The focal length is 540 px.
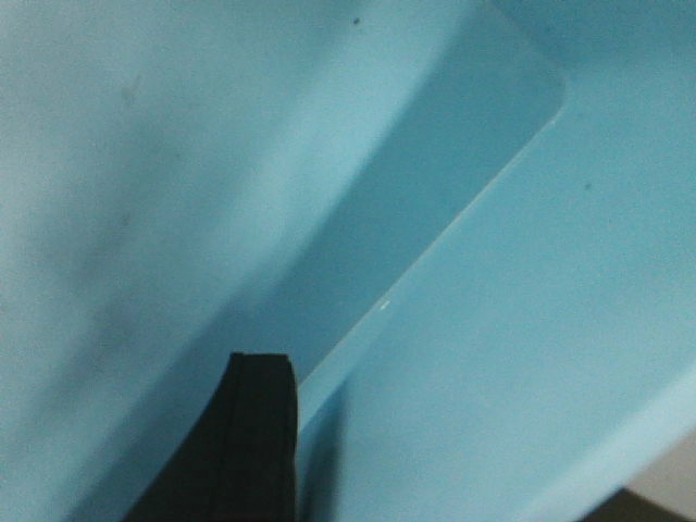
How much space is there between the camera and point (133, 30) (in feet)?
0.46

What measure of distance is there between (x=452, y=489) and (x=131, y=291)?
0.11 meters

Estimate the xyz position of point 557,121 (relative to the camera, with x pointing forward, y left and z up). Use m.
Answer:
(0.145, -0.056, 0.033)

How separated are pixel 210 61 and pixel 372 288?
0.08m

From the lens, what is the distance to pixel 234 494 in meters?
0.07

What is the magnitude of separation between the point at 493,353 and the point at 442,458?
2.1 centimetres

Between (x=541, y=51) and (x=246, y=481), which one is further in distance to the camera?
(x=541, y=51)

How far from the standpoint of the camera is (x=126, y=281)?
0.15m

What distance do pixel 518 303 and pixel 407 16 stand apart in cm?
8.3

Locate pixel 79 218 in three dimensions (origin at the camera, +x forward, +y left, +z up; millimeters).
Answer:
(151, 74, 7)

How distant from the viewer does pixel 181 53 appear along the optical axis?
0.468 feet

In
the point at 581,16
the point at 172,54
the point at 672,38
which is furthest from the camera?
the point at 172,54

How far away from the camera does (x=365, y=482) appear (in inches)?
4.32

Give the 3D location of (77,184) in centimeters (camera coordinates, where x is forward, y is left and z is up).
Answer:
(14.9, 7.4, 1.6)

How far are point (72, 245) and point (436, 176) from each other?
105 mm

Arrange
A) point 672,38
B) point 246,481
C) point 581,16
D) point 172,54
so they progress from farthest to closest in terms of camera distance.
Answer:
point 172,54 > point 581,16 > point 672,38 > point 246,481

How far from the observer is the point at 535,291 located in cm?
10.2

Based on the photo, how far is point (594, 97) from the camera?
12.9cm

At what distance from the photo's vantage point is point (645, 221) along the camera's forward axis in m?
0.09

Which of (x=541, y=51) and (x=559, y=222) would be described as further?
(x=541, y=51)

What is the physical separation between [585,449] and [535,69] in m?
0.11

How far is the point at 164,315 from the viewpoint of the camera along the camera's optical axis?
15.9 cm

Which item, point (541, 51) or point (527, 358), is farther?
point (541, 51)
